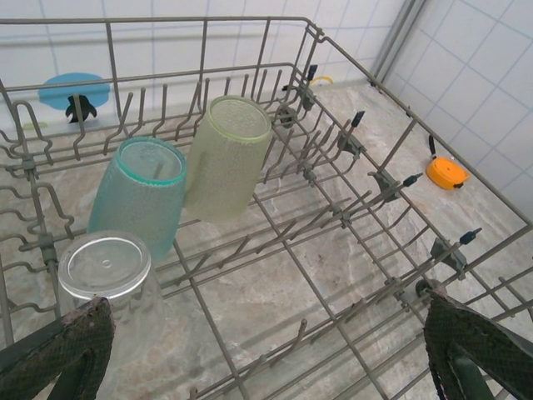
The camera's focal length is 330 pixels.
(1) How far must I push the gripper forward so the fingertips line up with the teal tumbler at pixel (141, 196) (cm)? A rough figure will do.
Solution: approx. 14 cm
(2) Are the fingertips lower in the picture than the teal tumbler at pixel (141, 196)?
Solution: yes
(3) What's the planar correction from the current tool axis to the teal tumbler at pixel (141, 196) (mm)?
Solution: left: 93 mm; down: 34 mm
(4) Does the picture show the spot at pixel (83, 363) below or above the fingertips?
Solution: below
